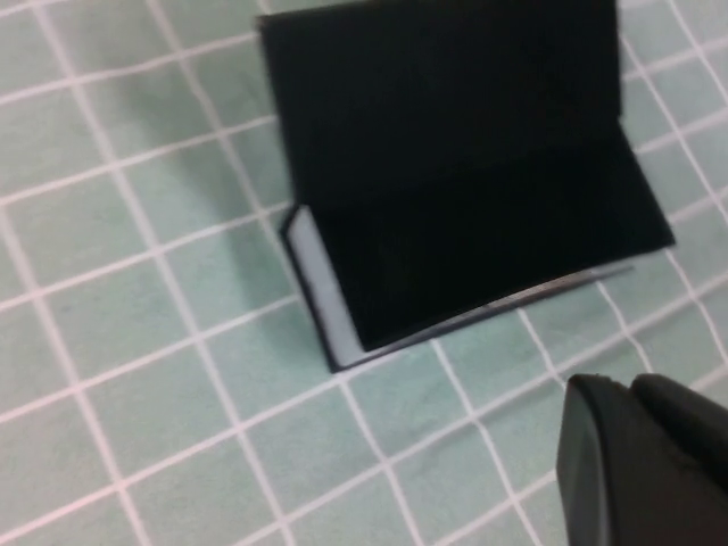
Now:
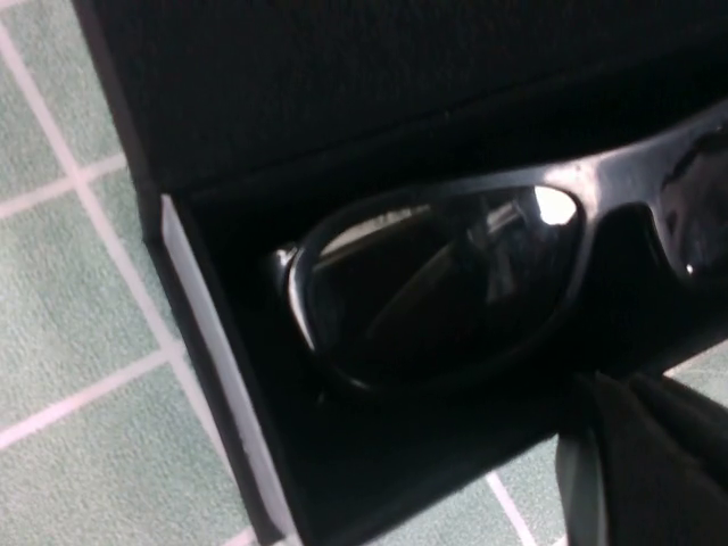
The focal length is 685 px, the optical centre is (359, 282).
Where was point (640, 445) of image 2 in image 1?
on the gripper
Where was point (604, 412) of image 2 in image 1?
on the gripper
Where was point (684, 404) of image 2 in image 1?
on the gripper
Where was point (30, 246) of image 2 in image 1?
[240, 242]
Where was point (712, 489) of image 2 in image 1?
on the gripper
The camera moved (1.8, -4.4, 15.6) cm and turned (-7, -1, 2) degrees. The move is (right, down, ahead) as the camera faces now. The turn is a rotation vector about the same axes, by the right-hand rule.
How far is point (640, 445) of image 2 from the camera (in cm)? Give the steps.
In image 1: it moves with the camera, so can't triangulate
Depth by eye ≈ 8.5 cm
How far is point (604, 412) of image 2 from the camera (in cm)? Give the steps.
In image 1: it moves with the camera, so can't triangulate
Depth by eye ≈ 9.6 cm
